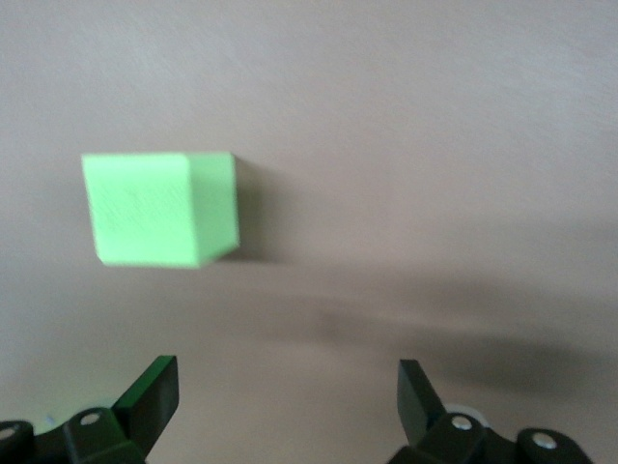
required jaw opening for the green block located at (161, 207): 8.2 centimetres.
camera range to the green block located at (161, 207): 19.4 centimetres.
